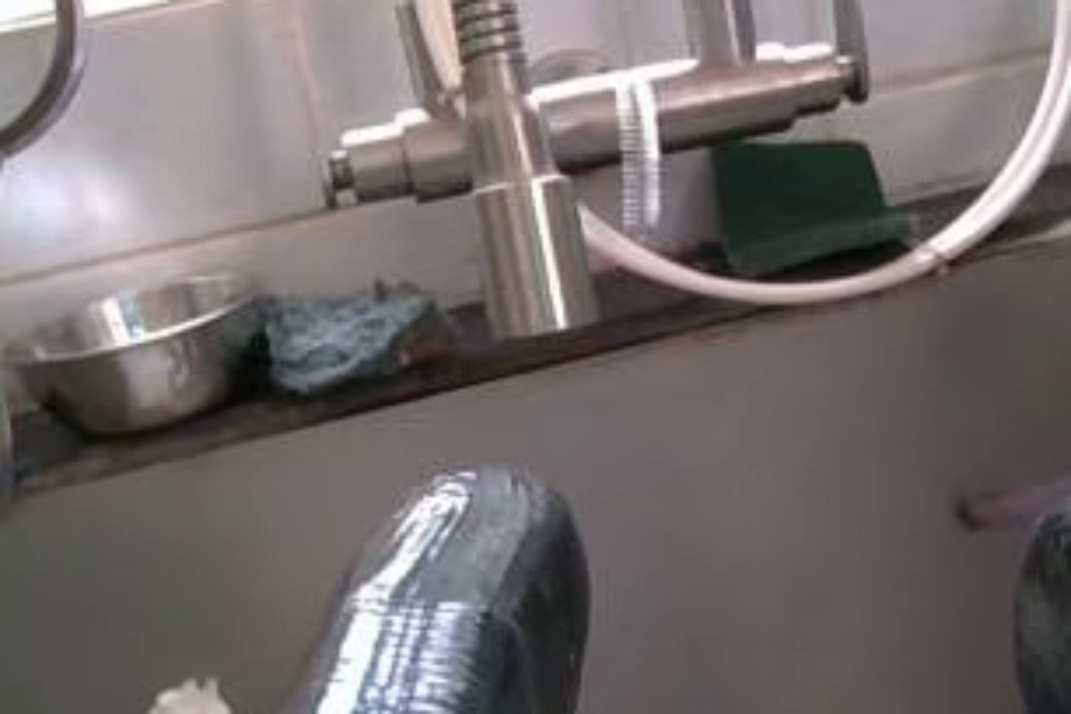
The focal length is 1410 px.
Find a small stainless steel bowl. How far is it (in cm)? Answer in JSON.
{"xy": [134, 362], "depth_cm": 45.3}
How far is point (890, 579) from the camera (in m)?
0.552
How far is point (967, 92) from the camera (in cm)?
55.5
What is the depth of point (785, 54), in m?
0.491
